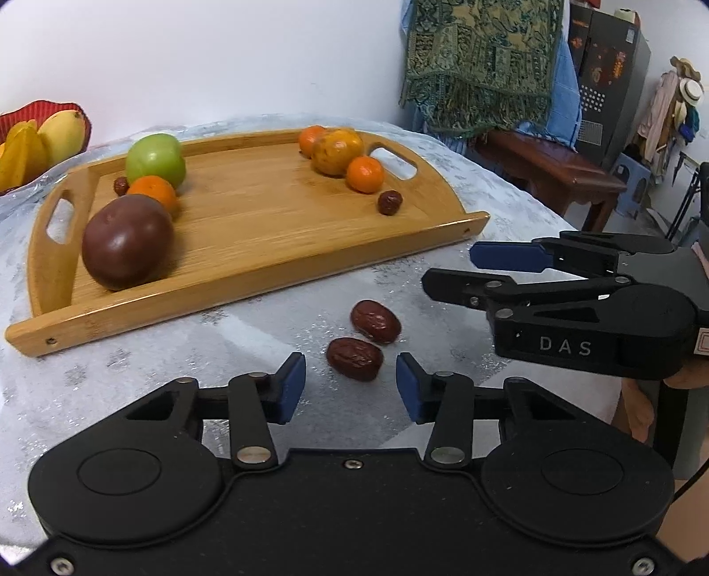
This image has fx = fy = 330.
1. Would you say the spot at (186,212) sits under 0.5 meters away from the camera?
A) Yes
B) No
A
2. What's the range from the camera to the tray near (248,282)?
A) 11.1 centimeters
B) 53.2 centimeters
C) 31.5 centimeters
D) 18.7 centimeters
D
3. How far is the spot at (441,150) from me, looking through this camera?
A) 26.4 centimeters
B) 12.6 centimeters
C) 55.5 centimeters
C
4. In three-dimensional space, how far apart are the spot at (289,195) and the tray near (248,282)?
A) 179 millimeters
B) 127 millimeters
B
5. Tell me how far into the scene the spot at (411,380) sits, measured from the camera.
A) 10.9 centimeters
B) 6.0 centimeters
A
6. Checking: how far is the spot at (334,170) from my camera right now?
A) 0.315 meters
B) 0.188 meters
A
